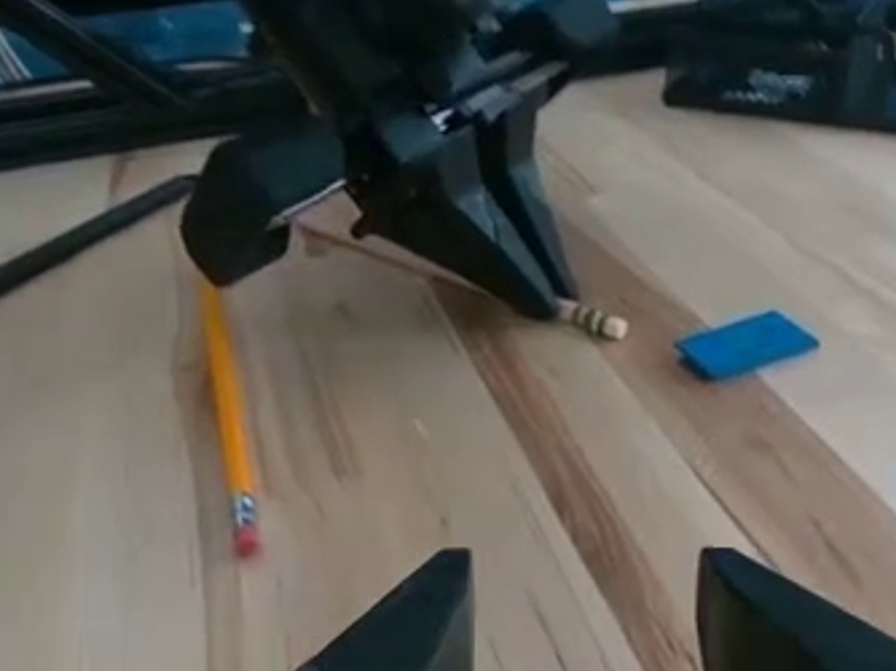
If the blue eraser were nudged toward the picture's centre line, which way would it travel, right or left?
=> left
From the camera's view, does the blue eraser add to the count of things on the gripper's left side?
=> no
